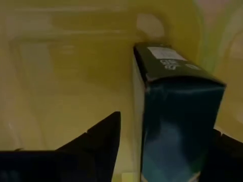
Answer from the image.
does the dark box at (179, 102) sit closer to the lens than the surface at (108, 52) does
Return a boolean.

True

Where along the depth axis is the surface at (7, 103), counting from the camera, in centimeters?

15 centimeters

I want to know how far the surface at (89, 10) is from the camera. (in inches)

4 inches

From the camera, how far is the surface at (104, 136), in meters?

0.07 meters

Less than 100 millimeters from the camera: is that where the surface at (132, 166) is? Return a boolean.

False

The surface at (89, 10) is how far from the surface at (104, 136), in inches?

3 inches

